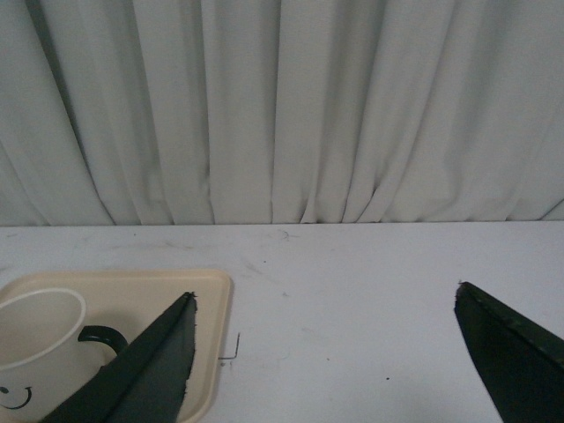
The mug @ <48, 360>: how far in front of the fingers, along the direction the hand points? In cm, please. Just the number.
11.4
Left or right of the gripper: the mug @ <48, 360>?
left
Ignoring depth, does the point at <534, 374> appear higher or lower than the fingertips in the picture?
lower
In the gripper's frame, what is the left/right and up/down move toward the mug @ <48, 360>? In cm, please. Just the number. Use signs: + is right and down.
(-20.4, 18.0)
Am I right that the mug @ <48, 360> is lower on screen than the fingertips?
yes
